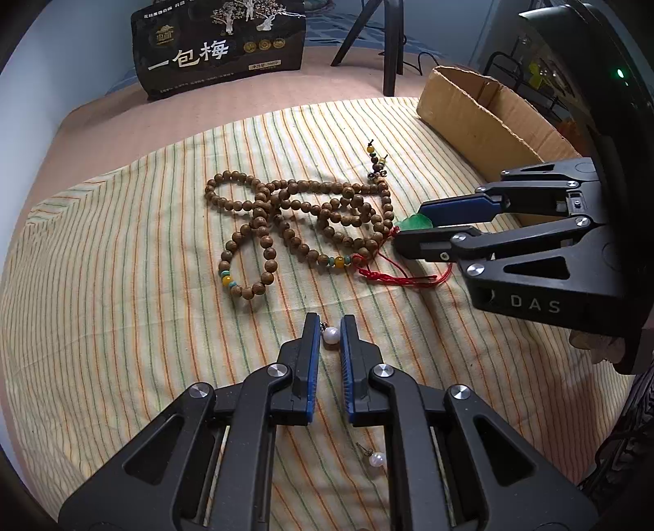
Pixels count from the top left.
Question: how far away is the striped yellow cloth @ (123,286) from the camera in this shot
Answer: The striped yellow cloth @ (123,286) sits about 0.117 m away.

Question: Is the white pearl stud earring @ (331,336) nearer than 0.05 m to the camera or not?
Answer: nope

